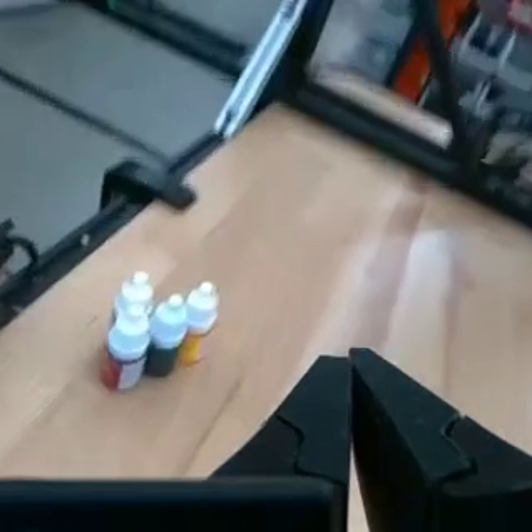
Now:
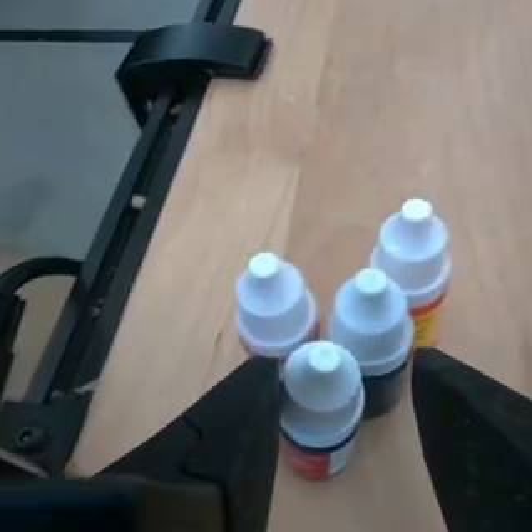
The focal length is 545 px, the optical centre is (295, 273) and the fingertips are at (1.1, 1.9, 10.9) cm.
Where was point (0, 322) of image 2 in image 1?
[4, 255]
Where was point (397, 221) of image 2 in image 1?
[197, 290]
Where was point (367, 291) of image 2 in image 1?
[172, 305]
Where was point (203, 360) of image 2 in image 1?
[80, 326]
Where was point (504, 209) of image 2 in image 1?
[261, 324]
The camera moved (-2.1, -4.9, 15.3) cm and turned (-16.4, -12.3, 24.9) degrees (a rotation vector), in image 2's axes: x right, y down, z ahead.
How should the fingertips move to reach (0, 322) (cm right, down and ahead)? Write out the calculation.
In image 1: (4, 255)
Lens distortion: small
Corrected for the turn = (4, 255) rotated by (16.4, 12.3, -24.9) degrees = (120, 201)
Parallax in y = 201 - 322 = -121 px
Pixels from centre = 201 - 273 = -72 px
Depth = (focal length × move down - pixels from centre × move ahead) / parallax = (545 × (-4.9) - (-72) × 15.3) / (-121) = (-2670.5 - (-1101.6)) / (-121) = -1568.9 / (-121) = 13.0 cm
Right of the camera = (x - centre x) × depth / focal length = (0 - 295) × 13.0 / 545 = -7.0 cm
Down from the camera = (y - centre y) × depth / focal length = (322 - 273) × 13.0 / 545 = 1.2 cm
From the fingertips = (right, down, depth) - fingertips = (-7.0, 1.2, 13.0) - (1.1, 1.9, 10.9) = (-8.1, -0.7, 2.1) cm
Between the fingers? no
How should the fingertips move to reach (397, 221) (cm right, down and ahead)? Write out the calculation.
In image 1: (197, 290)
Lens distortion: small
Corrected for the turn = (197, 290) rotated by (16.4, 12.3, -24.9) degrees = (294, 152)
Parallax in x = 294 - 397 = -103 px
Pixels from centre = 294 - 295 = -1 px
Depth = (focal length × move right - pixels from centre × move ahead) / parallax = (545 × (-2.1) - (-1) × 15.3) / (-103) = (-1144.5 - (-15.3)) / (-103) = -1129.2 / (-103) = 11.0 cm
Right of the camera = (x - centre x) × depth / focal length = (397 - 295) × 11.0 / 545 = 2.1 cm
Down from the camera = (y - centre y) × depth / focal length = (221 - 273) × 11.0 / 545 = -1.0 cm
From the fingertips = (right, down, depth) - fingertips = (2.1, -1.0, 11.0) - (1.1, 1.9, 10.9) = (1.0, -2.9, 0.1) cm
Between the fingers? no
